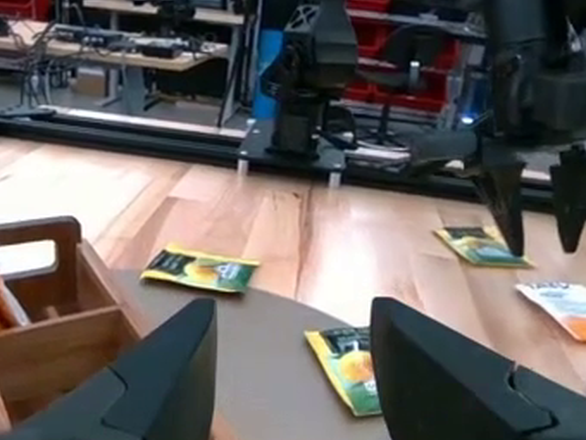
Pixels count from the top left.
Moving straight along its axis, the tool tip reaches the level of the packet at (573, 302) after 29.1 cm.
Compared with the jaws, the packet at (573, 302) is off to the right.
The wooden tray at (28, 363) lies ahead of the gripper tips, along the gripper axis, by 12.4 cm.
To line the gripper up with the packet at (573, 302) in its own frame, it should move 24.3 cm to the right and 14.6 cm down.
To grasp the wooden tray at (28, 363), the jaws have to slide left.
